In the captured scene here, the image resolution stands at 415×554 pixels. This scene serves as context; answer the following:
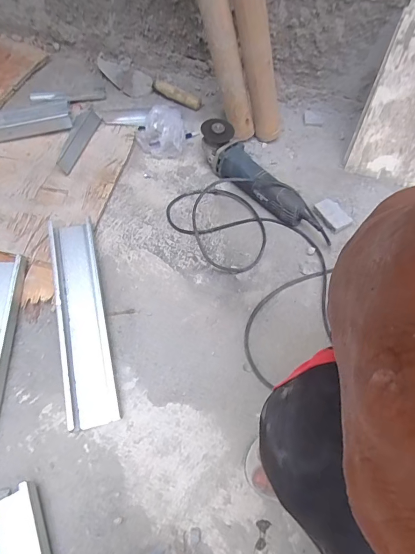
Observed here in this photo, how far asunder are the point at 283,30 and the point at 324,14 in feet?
0.309

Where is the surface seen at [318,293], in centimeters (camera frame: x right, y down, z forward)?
(20.8, 3.0, 68.9)

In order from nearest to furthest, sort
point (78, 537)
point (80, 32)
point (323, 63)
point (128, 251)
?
point (78, 537), point (128, 251), point (323, 63), point (80, 32)

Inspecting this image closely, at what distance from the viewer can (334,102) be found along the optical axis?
91.8 cm

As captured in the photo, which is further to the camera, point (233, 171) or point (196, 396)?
point (233, 171)

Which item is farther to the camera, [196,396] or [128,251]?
[128,251]

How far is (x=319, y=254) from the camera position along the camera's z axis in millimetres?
725

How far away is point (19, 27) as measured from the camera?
1056 mm

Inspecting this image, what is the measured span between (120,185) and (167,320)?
345mm

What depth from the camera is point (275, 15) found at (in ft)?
2.663

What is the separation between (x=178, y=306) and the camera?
668 mm

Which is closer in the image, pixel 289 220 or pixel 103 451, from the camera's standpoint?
pixel 103 451

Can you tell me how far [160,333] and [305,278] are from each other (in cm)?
29.4

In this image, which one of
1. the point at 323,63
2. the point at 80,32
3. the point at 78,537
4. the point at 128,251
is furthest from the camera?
the point at 80,32

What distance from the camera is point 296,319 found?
66.1cm

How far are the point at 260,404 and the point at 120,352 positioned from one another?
248mm

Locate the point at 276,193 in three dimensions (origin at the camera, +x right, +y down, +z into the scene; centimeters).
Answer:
(13.9, -16.9, 73.7)

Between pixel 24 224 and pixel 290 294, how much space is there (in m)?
0.540

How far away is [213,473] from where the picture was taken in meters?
0.544

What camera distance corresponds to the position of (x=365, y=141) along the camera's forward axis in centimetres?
80.0

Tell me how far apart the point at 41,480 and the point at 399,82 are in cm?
94.8

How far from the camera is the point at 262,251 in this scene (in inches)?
28.78

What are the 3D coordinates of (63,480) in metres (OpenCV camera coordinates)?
(-0.209, 0.295, 0.531)
